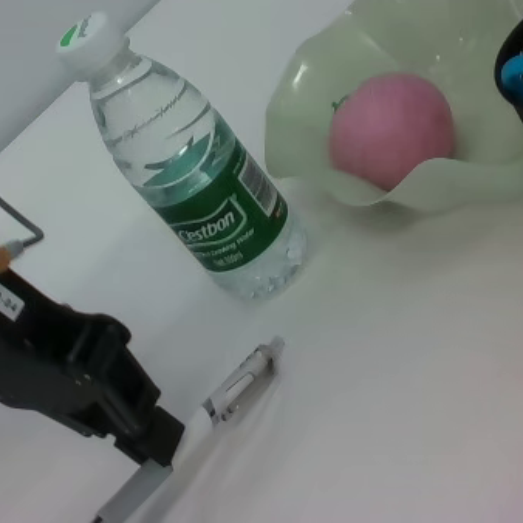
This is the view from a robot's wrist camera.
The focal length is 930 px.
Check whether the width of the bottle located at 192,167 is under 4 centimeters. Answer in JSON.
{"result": false}
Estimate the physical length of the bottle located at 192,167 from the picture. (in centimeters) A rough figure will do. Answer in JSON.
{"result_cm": 18}
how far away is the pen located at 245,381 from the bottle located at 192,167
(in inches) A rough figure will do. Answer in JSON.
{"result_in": 4}
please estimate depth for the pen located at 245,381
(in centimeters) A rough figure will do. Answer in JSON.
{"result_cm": 46}
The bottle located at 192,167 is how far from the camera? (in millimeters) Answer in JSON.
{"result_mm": 470}
